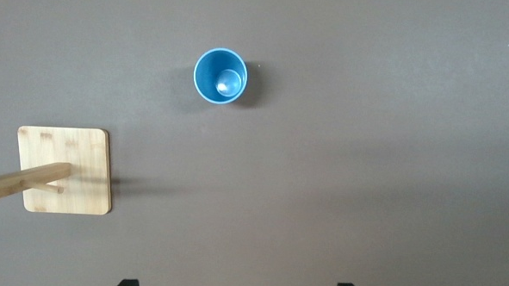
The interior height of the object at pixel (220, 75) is 8.8 centimetres.
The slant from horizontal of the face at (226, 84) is 4 deg.
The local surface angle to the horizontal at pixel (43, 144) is 0 deg.
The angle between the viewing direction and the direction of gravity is 5 deg.
